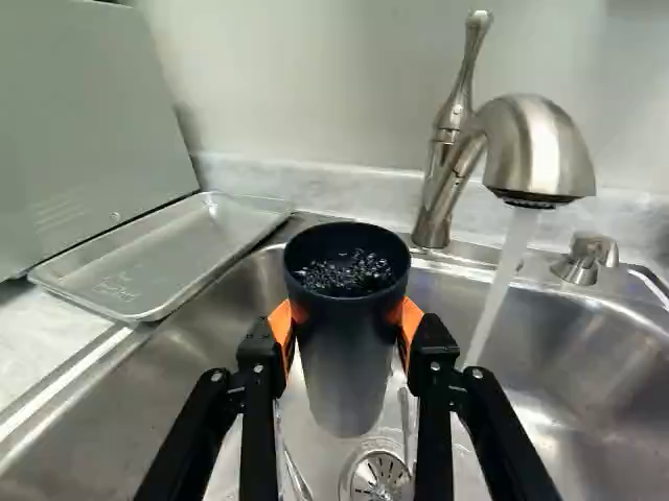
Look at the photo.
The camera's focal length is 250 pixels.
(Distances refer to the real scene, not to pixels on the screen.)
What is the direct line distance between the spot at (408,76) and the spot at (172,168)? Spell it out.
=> forty-four centimetres
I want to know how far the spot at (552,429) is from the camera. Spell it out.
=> thirty-five centimetres
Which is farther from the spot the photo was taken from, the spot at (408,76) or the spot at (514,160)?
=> the spot at (408,76)
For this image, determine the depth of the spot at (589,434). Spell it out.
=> thirty-two centimetres
